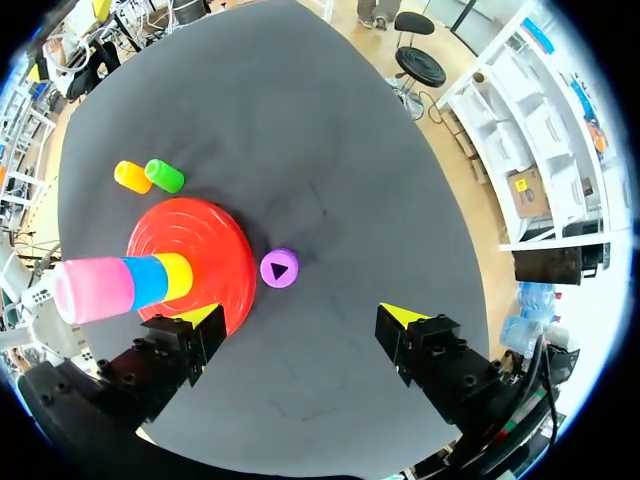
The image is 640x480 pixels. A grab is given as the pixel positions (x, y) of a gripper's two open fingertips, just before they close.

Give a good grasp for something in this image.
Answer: [[261, 247], [302, 283]]

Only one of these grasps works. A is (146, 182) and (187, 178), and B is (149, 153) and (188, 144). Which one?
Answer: A

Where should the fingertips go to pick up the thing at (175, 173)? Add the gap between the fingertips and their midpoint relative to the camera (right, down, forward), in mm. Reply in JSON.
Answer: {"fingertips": [[157, 195], [177, 160]], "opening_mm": 47, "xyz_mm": [-163, -65, 200]}

